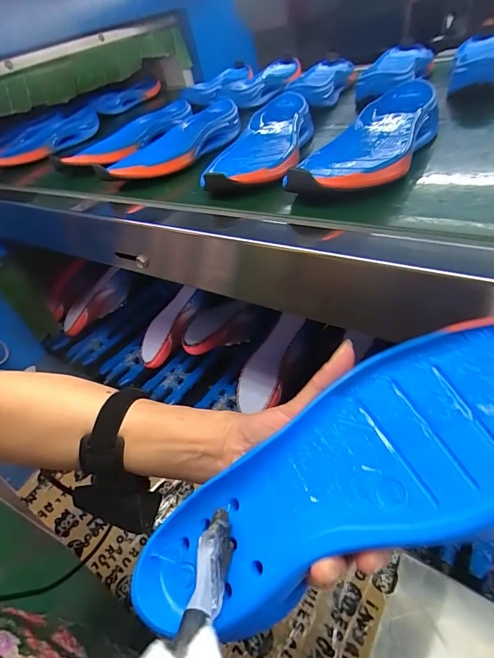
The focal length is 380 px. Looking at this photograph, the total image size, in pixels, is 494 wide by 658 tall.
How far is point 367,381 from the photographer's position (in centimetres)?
23.0

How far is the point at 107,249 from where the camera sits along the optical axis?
50.6cm

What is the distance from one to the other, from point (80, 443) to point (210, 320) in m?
0.467

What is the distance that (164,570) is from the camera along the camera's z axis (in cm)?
23.9

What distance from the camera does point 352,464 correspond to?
0.220 metres

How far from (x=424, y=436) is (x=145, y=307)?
2.965ft

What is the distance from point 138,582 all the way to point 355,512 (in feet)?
0.453

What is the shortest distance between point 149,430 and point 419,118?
416mm

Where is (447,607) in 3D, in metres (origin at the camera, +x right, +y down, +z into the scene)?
(0.225, 0.313, 0.427)

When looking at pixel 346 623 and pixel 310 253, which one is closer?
pixel 310 253

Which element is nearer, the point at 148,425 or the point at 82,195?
the point at 148,425

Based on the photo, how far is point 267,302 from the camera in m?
0.385

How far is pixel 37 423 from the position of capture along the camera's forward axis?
0.974 feet

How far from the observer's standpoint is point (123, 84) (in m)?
0.926

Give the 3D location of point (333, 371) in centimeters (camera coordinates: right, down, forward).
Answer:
(5.5, 2.7, 23.9)

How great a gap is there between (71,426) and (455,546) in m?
0.488

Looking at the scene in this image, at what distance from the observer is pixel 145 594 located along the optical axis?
0.229 meters

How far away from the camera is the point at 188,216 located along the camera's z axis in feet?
1.392

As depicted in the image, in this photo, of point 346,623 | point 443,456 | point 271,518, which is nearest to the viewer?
point 443,456

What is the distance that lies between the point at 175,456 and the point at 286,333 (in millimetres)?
466

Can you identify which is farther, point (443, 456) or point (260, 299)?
point (260, 299)

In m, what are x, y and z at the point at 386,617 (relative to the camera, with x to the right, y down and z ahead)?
(0.156, 0.324, 0.426)

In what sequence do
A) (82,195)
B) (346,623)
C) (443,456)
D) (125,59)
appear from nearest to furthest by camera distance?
(443,456) → (346,623) → (82,195) → (125,59)
